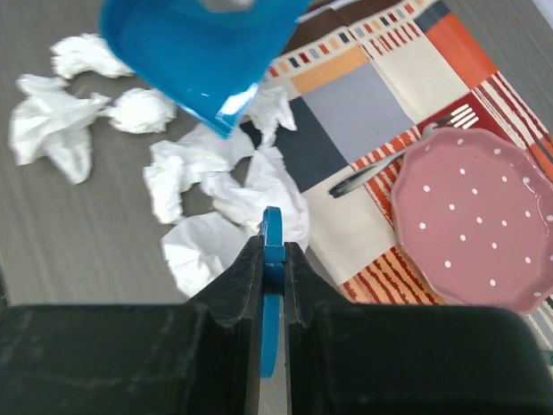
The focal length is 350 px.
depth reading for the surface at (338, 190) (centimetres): 34.6
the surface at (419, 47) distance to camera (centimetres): 41.6
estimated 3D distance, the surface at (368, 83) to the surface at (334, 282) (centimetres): 22.6
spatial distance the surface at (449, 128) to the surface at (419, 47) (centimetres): 12.2
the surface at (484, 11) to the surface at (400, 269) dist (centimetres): 37.8
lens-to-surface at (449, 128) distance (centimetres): 36.5
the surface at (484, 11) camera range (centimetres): 45.6
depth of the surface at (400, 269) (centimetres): 33.5
